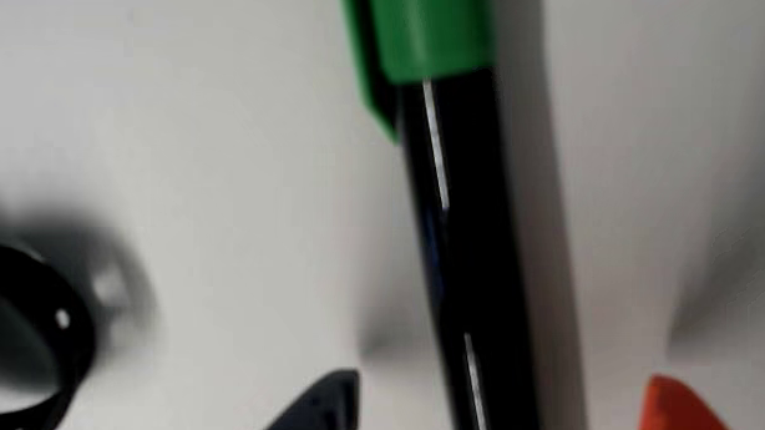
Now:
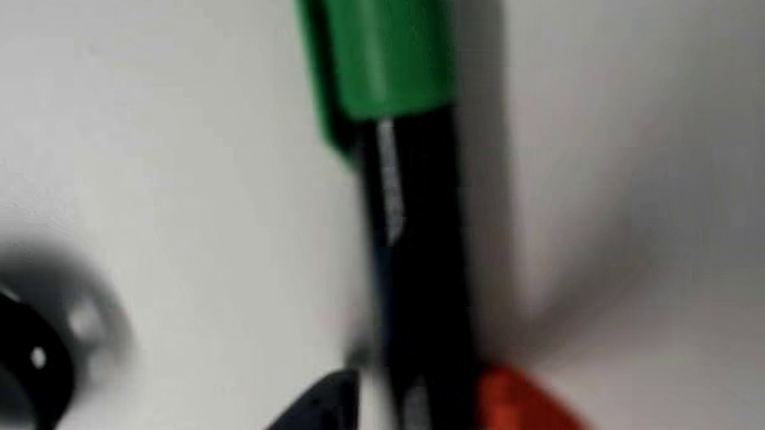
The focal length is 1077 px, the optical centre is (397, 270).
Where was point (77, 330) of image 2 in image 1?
[101, 294]
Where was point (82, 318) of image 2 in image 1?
[106, 282]
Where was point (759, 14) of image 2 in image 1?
out of view
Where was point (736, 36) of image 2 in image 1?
out of view
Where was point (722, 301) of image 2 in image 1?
out of view
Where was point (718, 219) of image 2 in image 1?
out of view
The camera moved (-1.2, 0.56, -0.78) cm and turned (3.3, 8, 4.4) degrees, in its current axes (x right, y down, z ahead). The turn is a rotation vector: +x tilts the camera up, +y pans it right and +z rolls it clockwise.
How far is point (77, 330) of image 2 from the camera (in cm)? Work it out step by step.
Same point in image 1: (101, 294)
Lens distortion: small
Corrected for the turn = (101, 294) rotated by (-3.3, -8, -4.4) degrees = (-64, 389)
Parallax in x = -64 − 77 = -141 px
Pixels from centre = -64 − 397 = -461 px
Depth = (focal length × move right − pixels from centre × move ahead) / parallax = (1077 × (-1.2) − (-461) × (-0.78)) / (-141) = (-1292.4 − 359.58) / (-141) = -1651.98 / (-141) = 11.7 cm
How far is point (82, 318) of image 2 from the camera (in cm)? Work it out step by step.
Same point in image 1: (106, 282)
Lens distortion: small
Corrected for the turn = (106, 282) rotated by (-3.3, -8, -4.4) degrees = (-60, 376)
Parallax in x = -60 − 82 = -142 px
Pixels from centre = -60 − 397 = -457 px
Depth = (focal length × move right − pixels from centre × move ahead) / parallax = (1077 × (-1.2) − (-457) × (-0.78)) / (-142) = (-1292.4 − 356.46) / (-142) = -1648.86 / (-142) = 11.6 cm
